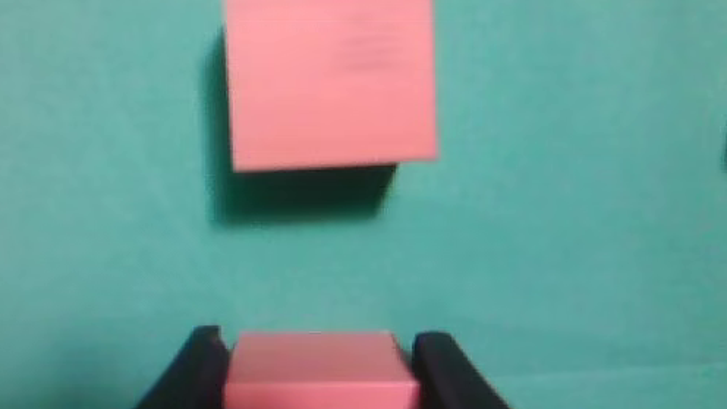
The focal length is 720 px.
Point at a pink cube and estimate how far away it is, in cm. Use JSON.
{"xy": [329, 43], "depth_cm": 10.2}
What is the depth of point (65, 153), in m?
0.13
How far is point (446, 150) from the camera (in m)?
0.14
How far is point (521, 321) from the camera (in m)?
0.14
